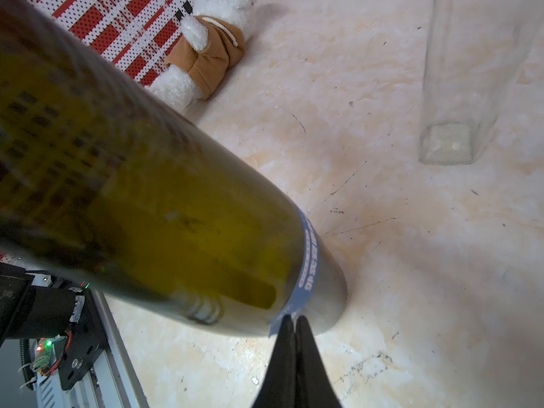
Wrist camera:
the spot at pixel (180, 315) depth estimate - 0.083 meters
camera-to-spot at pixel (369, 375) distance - 0.190 meters
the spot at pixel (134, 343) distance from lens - 0.318 meters
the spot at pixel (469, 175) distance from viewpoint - 0.214 meters
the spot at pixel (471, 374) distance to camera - 0.162 meters
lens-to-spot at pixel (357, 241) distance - 0.238 meters
